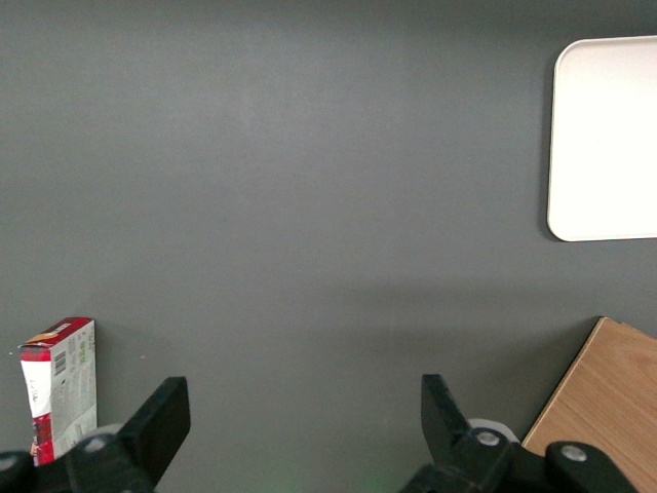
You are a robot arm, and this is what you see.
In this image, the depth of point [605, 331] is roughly 564 mm.
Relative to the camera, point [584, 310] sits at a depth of 589 mm.
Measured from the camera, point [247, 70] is 531 mm away.
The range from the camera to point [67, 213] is 569 mm.
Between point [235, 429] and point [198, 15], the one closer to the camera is point [198, 15].
